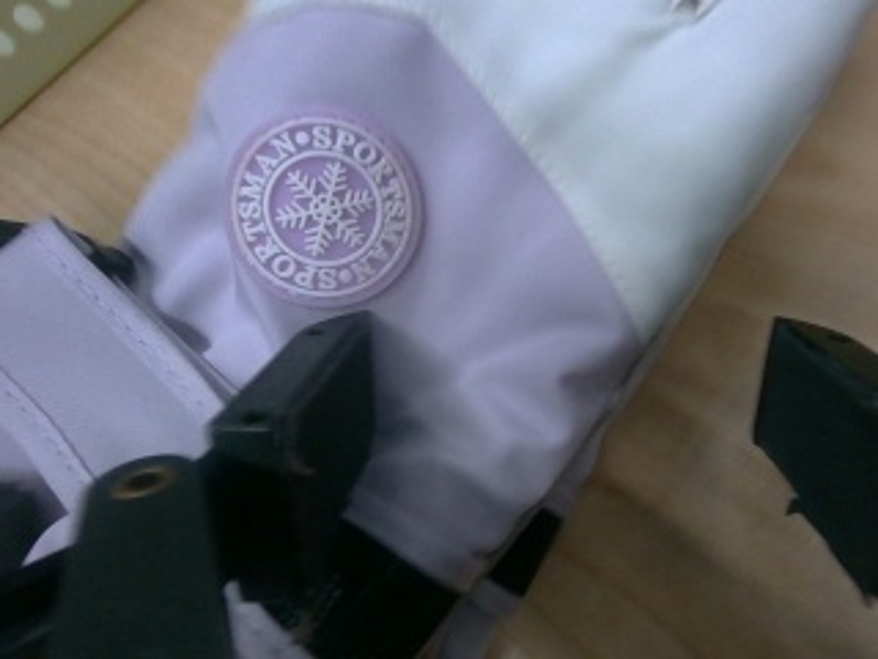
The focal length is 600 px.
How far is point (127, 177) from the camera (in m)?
0.21
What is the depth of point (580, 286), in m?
0.10
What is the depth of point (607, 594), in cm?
11.6
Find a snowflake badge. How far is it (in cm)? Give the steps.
Location: (325, 207)
Edge pixels: (229, 211), (421, 211)
Span in pixels = 421 - 229 = 192 px
True span ≈ 3.4 cm
Distance from the camera = focal length * true span / span in pixels = 600 * 3.4 / 192 = 10.6 cm
